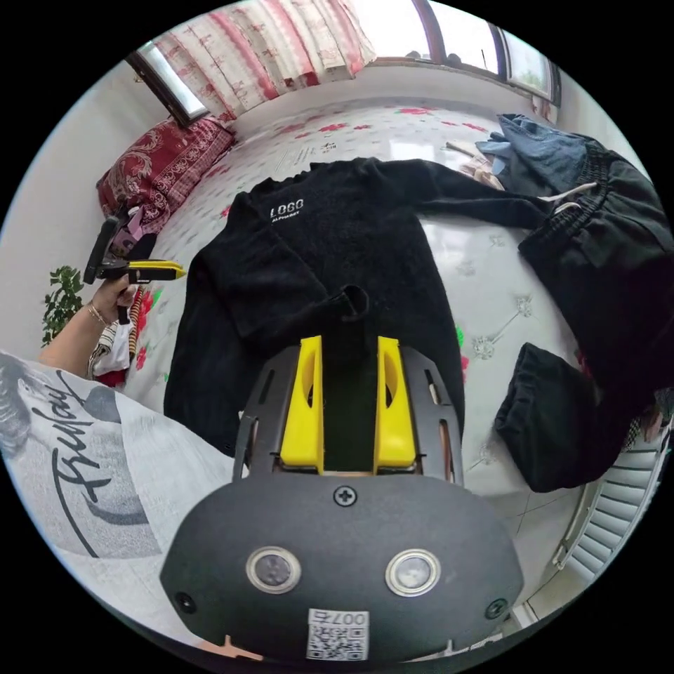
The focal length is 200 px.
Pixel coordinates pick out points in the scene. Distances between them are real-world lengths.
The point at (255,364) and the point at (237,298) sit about 0.155 m from each other.
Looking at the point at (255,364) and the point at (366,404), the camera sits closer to the point at (366,404).
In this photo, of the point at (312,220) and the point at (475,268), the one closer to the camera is the point at (475,268).
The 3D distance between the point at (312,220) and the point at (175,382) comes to 0.519 m.
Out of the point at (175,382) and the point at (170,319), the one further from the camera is the point at (170,319).
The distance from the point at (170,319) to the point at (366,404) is 0.639 m.
